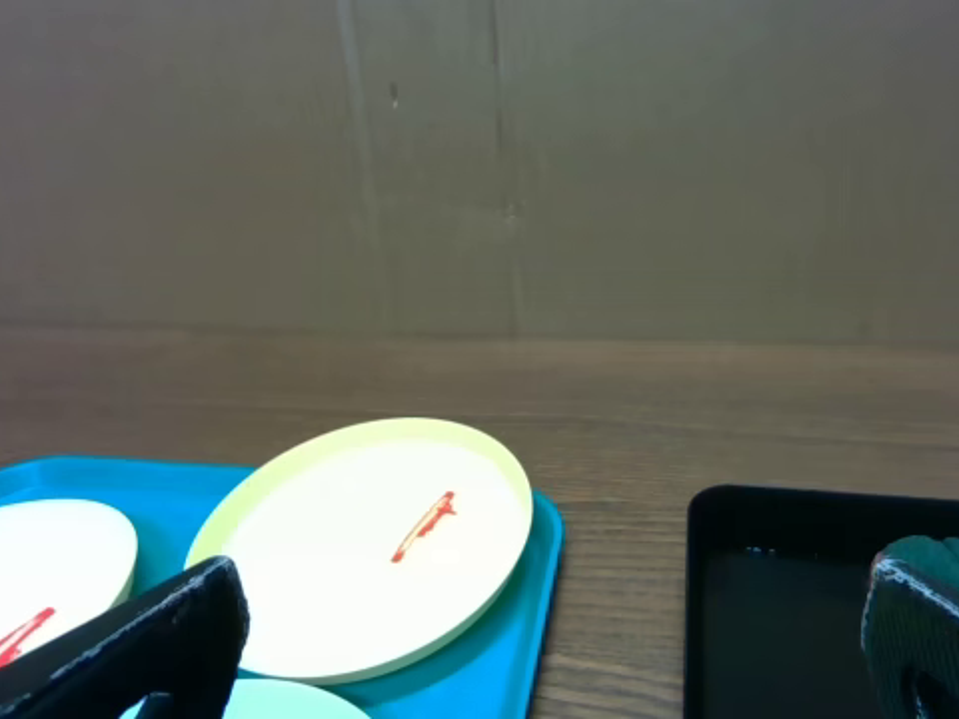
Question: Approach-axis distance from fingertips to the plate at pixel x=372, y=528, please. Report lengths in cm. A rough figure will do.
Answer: That'd be 23 cm.

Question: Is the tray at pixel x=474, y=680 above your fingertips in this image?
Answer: No.

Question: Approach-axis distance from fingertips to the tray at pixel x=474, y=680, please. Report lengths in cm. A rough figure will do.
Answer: That'd be 13 cm.

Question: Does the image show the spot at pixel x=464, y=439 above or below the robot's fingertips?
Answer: In the image, the spot at pixel x=464, y=439 is above the robot's fingertips.

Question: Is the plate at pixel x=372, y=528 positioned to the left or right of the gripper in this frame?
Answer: Left, no doubt.

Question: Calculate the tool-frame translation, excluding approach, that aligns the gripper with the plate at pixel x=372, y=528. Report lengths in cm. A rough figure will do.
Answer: It's 11 cm left and 18 cm down.

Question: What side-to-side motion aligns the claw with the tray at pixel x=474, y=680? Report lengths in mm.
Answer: Approximately 36 mm left.

